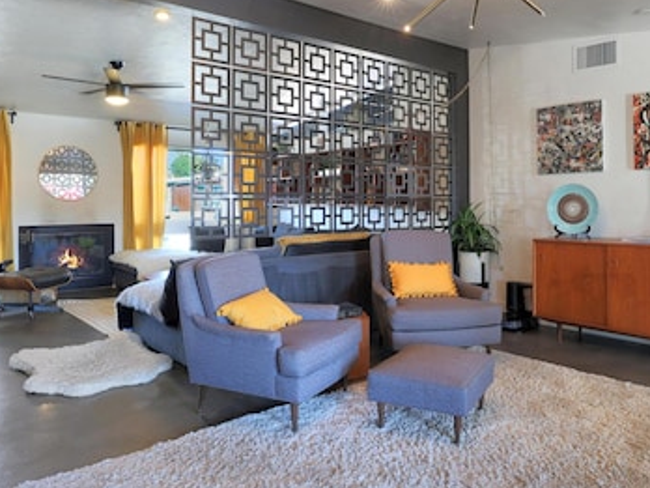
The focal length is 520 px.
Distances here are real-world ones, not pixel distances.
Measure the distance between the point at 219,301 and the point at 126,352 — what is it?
170 cm

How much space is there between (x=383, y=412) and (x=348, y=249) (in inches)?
77.5

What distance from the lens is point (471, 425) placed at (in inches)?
114

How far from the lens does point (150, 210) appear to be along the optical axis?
8616 mm

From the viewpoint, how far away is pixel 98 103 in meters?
7.14

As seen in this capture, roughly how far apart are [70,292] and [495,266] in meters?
6.05

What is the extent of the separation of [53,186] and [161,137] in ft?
5.76

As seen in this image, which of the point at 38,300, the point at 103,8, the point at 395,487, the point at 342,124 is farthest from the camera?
the point at 38,300

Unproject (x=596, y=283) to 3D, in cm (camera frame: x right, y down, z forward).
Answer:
(236, 33, 434)

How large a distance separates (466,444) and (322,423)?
0.81 meters

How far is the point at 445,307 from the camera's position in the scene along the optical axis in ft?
12.6

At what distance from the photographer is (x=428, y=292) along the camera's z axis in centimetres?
417

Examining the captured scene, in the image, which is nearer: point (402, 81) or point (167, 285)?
point (167, 285)

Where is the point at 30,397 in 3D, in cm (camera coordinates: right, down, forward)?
(-191, 99, 364)

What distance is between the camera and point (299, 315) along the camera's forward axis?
11.8 ft

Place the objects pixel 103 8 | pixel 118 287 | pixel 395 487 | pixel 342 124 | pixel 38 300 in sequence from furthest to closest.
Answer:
1. pixel 118 287
2. pixel 38 300
3. pixel 342 124
4. pixel 103 8
5. pixel 395 487

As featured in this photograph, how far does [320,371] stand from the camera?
3089 millimetres

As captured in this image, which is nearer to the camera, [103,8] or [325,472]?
[325,472]

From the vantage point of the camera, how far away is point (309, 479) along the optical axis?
2.44 m

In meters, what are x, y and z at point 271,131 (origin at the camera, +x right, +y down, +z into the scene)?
(-0.42, -0.94, 4.26)

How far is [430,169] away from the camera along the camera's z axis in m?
5.25

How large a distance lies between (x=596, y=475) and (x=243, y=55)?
3.58m

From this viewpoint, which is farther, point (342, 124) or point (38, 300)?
point (38, 300)
